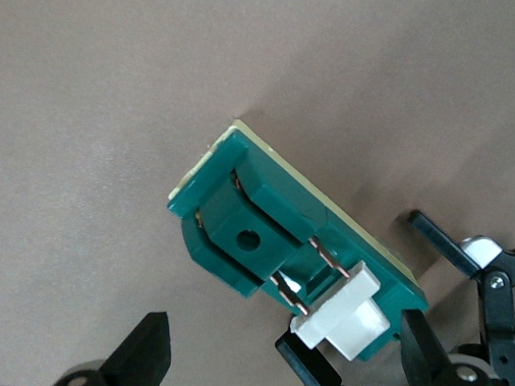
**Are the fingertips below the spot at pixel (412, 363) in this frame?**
no

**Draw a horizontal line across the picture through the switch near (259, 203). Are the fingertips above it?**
no

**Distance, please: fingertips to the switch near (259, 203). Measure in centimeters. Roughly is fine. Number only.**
6

